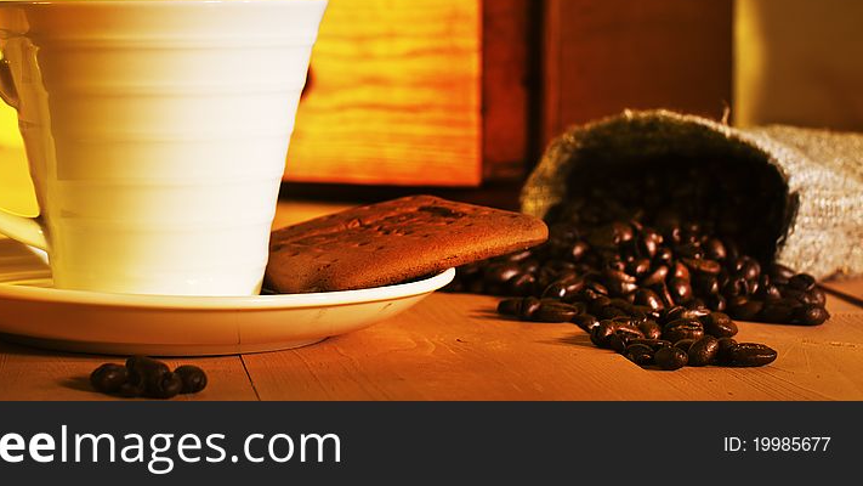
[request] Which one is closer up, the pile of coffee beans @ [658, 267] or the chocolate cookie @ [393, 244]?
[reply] The chocolate cookie
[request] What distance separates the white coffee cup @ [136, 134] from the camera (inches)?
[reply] 18 inches
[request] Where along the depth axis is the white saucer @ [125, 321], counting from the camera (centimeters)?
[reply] 45 centimeters
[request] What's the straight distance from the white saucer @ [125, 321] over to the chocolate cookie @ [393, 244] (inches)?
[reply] 3 inches
